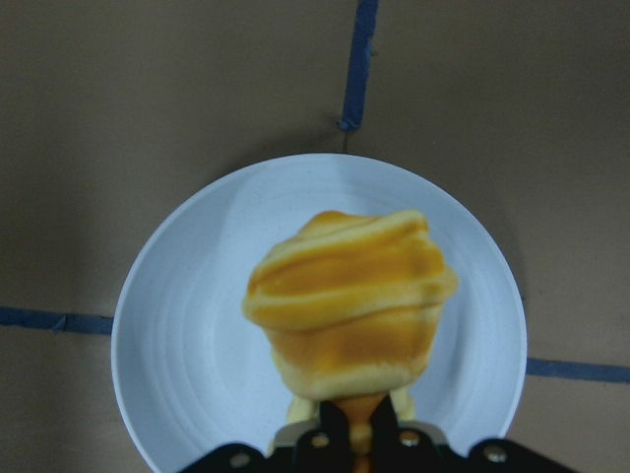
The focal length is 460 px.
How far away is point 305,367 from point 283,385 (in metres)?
0.131

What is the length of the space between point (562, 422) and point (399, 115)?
196 millimetres

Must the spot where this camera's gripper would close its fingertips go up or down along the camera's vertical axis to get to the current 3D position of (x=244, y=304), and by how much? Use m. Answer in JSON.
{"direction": "up", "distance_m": 0.037}

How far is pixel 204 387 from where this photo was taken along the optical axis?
0.241m

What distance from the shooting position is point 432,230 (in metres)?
0.227

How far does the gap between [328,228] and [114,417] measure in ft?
0.631

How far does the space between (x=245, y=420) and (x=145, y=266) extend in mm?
101

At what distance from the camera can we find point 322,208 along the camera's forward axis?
8.96 inches

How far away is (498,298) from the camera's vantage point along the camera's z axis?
228 mm

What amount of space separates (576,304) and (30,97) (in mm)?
301

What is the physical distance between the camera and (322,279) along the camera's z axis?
123 mm

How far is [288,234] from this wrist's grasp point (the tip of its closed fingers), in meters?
0.095

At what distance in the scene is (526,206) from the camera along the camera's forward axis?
23.9cm

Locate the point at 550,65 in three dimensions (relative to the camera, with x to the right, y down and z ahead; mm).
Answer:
(117, -85, 228)

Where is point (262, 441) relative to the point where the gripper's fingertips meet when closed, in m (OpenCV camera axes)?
(-0.042, 0.054, 0.089)

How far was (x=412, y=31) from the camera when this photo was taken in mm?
223

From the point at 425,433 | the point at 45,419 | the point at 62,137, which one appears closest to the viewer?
the point at 425,433

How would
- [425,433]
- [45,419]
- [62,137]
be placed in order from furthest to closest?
1. [45,419]
2. [62,137]
3. [425,433]

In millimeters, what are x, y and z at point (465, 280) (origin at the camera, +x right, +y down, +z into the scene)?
(76, 22, 234)

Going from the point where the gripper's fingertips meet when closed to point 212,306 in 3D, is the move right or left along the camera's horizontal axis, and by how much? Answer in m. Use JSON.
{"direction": "left", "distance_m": 0.066}

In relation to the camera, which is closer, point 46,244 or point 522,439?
point 46,244

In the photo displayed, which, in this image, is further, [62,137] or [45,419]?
[45,419]

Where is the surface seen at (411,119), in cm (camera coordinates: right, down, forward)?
(4.8, -5.8, 22.9)

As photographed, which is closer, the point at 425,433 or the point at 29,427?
the point at 425,433

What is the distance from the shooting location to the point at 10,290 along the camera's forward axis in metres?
0.236

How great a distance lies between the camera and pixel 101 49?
0.717 feet
